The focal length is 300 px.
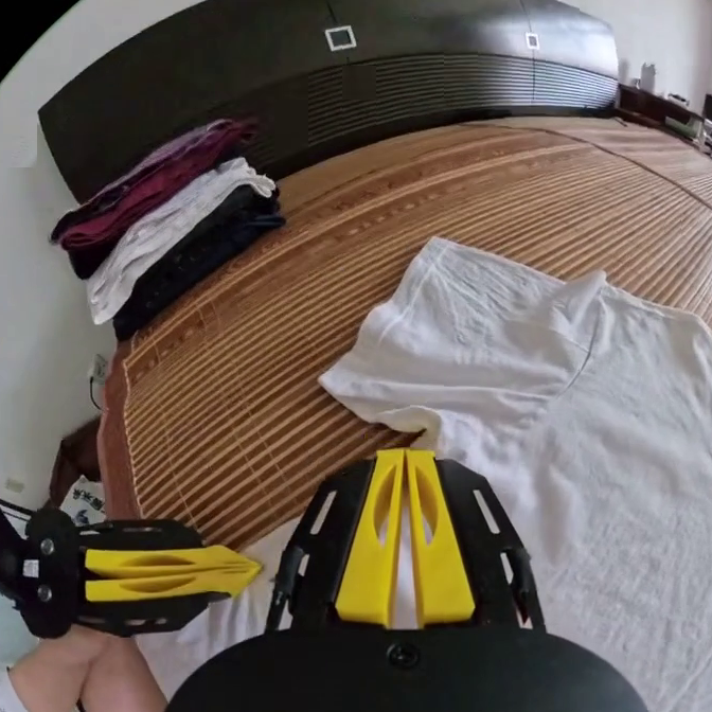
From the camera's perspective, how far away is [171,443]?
0.782ft

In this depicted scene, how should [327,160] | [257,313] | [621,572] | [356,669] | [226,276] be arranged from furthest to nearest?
[327,160] > [226,276] > [257,313] > [621,572] > [356,669]

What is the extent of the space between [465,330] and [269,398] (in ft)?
0.526

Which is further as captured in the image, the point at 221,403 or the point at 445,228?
the point at 445,228

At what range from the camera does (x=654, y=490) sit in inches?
4.42

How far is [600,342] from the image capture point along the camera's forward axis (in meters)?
0.182

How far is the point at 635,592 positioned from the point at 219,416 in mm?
322

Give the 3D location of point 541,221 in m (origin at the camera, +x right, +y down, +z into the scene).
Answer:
(0.200, -0.162, 0.286)

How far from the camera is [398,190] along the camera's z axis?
39.6 centimetres

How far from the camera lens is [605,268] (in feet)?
0.743

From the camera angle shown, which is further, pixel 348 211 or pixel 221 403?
pixel 348 211

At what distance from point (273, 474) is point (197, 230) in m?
0.325

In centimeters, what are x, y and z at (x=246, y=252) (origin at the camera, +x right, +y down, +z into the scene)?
(-15.2, -14.5, 40.0)

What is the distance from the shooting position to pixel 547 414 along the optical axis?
0.162 m

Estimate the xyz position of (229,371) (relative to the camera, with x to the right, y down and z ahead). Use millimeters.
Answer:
(-115, 10, 265)

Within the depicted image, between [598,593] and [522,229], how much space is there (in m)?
0.335

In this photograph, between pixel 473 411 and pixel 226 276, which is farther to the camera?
pixel 226 276

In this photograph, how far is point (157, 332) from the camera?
0.350m

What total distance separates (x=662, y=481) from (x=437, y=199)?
0.377 metres

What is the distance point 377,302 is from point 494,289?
0.331 ft

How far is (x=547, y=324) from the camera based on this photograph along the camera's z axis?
0.202m

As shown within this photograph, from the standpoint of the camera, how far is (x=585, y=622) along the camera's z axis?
0.085 meters

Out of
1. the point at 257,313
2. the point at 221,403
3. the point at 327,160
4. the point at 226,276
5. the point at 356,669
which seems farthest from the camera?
the point at 327,160
